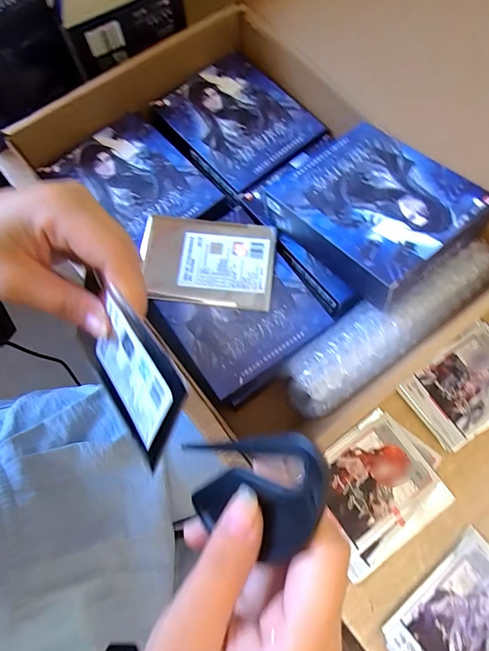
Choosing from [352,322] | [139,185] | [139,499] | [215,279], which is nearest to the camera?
[352,322]

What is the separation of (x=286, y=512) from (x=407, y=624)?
223mm

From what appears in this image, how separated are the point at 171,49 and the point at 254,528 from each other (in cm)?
35.9

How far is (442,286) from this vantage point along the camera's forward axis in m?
0.263

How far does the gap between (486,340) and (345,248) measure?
0.600 feet

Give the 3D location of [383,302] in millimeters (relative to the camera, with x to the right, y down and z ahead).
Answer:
(87, -14, 243)

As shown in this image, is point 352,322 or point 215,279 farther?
point 215,279

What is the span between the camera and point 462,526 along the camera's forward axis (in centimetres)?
29.8

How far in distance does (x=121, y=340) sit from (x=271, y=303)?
5.00 inches

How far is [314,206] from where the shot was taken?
26.9cm

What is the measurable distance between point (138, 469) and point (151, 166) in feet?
1.101

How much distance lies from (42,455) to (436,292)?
41.4 cm

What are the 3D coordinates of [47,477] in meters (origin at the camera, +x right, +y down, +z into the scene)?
(-0.208, 0.161, 0.418)

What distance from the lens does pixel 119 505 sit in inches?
17.84

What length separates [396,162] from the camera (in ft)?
0.905

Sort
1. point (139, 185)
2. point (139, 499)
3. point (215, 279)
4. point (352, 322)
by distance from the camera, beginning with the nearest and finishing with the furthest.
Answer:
point (352, 322)
point (215, 279)
point (139, 185)
point (139, 499)

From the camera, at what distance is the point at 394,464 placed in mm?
308

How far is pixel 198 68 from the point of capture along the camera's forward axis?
35.9cm

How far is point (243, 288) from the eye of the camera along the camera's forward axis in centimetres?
29.2

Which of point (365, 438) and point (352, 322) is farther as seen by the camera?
point (365, 438)

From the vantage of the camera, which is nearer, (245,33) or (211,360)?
(211,360)

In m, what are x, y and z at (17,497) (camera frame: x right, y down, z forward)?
(-0.219, 0.167, 0.384)

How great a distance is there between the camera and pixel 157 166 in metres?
0.330
